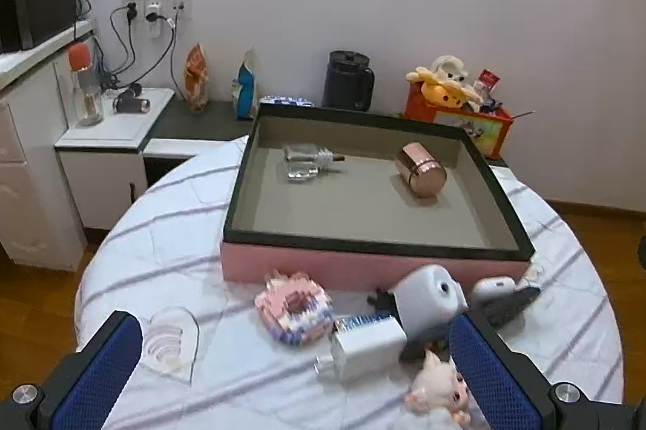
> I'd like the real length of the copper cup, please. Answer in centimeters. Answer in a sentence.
That's around 6.7 centimetres.
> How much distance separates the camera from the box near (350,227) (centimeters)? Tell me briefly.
Approximately 38.0 centimetres.
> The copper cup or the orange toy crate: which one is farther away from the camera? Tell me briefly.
the orange toy crate
